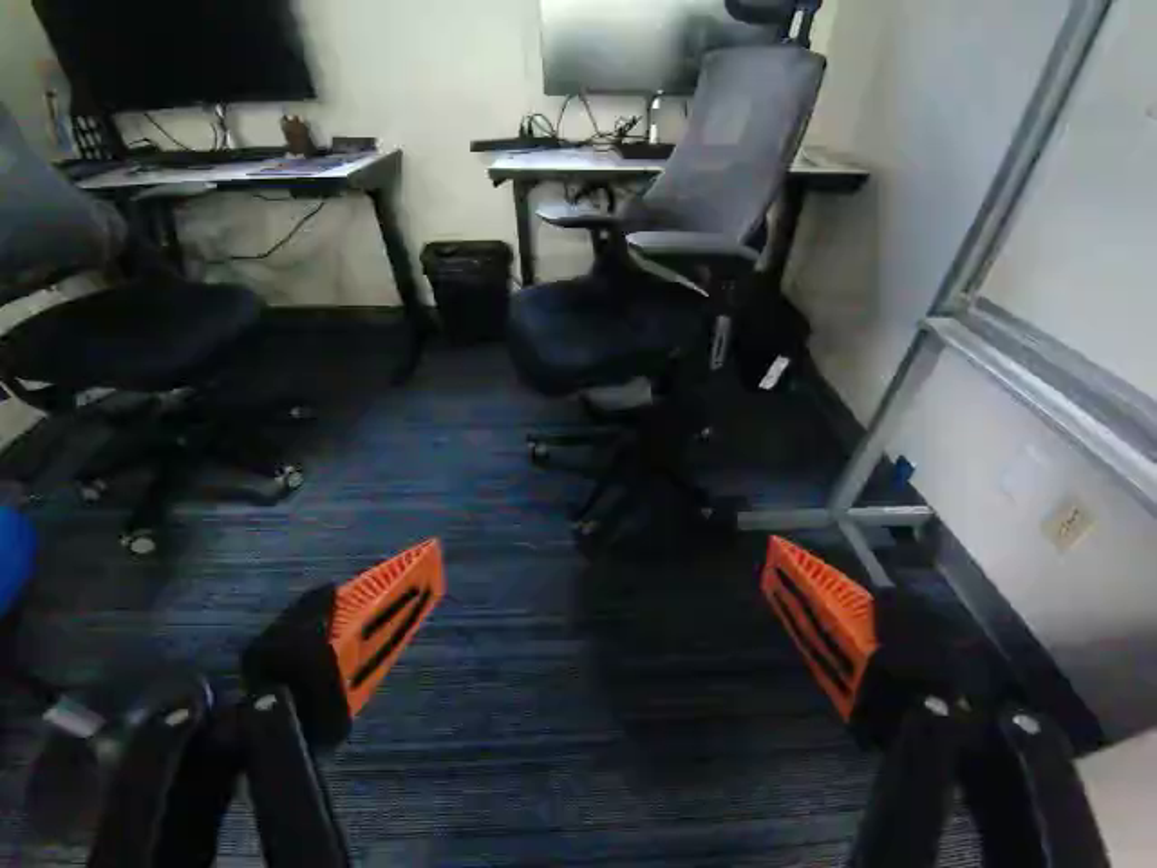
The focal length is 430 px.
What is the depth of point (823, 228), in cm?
161.8
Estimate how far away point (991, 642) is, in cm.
97.4
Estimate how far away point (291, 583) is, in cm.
107.1
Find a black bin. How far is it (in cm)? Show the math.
Location: (467, 272)
Opposite edges: (467, 241), (467, 342)
Size in pixels = 342 − 241 = 101 px
Actual size ≈ 42.8 cm
Depth = focal length × actual size / size in pixels = 430 × 42.8 / 101 = 182.2 cm
